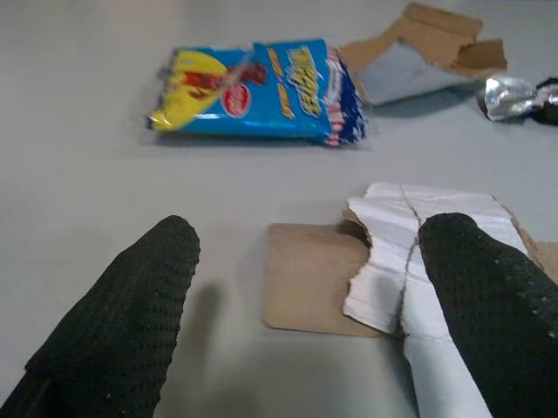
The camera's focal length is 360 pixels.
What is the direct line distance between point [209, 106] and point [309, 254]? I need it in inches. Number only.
4.8
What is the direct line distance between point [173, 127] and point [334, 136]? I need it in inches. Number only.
4.1
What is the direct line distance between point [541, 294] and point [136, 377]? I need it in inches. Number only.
2.9
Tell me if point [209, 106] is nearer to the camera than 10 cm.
no
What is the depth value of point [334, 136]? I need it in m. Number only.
0.236
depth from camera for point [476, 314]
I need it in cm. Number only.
7.3
